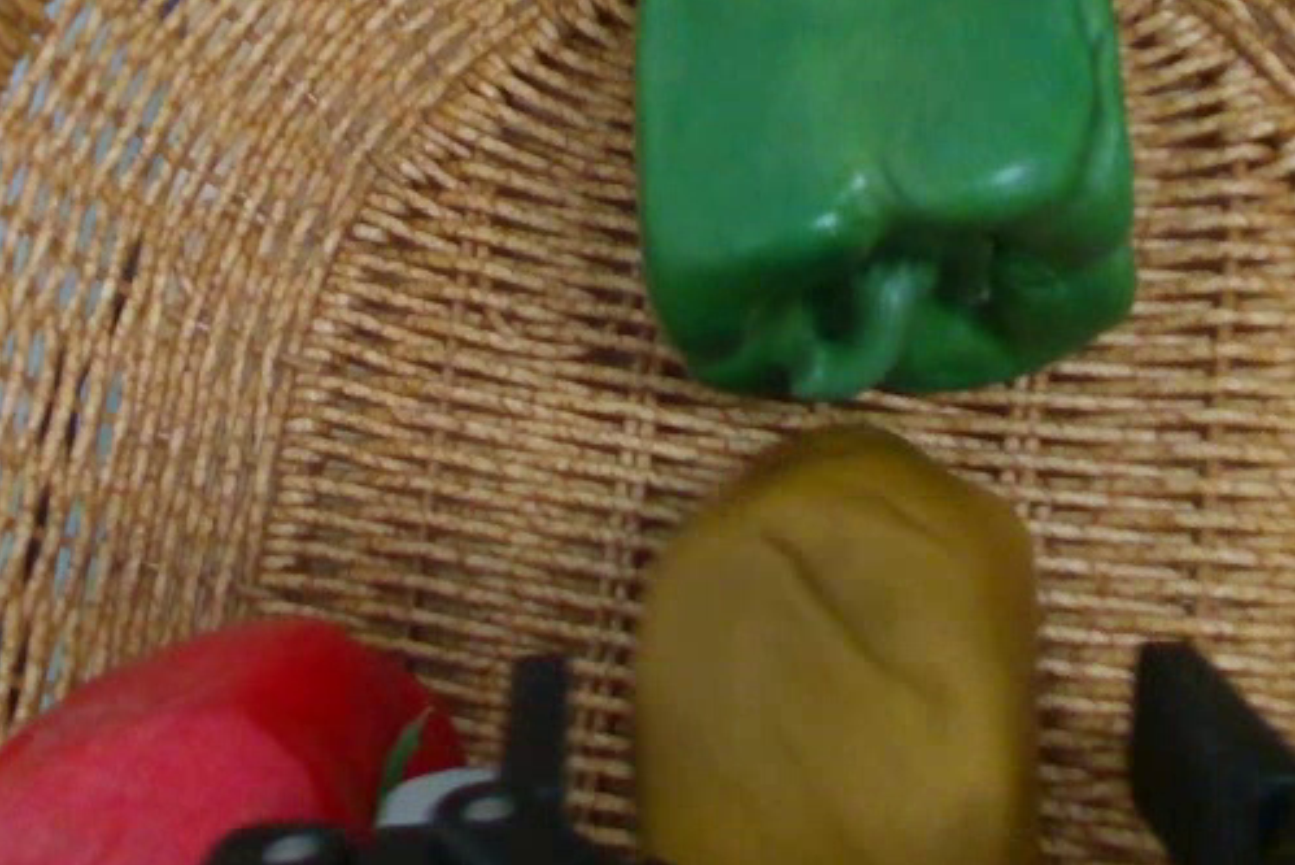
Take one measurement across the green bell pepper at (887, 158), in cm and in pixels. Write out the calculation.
Real span: about 6.0 cm
Edges: (637, 158), (1130, 158)
Span in pixels = 1130 - 637 = 493 px
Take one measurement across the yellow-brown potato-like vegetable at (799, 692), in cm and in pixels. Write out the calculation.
Real span: about 5.2 cm
Edges: (634, 692), (1034, 692)
Span in pixels = 1034 - 634 = 400 px
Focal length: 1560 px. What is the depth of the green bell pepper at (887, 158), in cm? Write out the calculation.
Depth = focal length * real span / span in pixels = 1560 * 6.0 / 493 = 19.0 cm
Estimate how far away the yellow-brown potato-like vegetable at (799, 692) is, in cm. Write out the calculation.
Depth = focal length * real span / span in pixels = 1560 * 5.2 / 400 = 20.3 cm
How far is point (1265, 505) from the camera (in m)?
0.228
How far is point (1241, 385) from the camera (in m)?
0.233
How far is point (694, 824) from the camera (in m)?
0.202
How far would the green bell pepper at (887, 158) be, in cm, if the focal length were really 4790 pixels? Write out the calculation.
Depth = focal length * real span / span in pixels = 4790 * 6.0 / 493 = 58.3 cm
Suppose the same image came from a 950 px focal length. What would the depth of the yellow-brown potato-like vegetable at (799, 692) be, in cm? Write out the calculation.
Depth = focal length * real span / span in pixels = 950 * 5.2 / 400 = 12.3 cm
